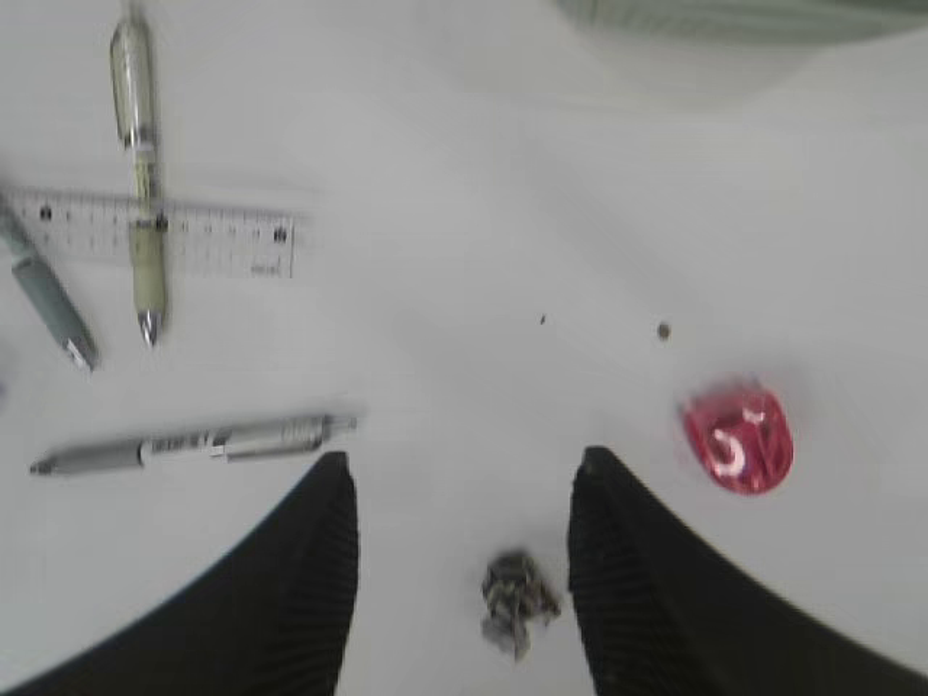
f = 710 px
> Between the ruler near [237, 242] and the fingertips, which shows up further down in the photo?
The fingertips.
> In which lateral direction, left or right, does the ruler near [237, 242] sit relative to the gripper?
left
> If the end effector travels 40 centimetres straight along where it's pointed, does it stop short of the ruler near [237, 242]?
No.
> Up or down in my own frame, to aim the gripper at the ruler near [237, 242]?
Down.
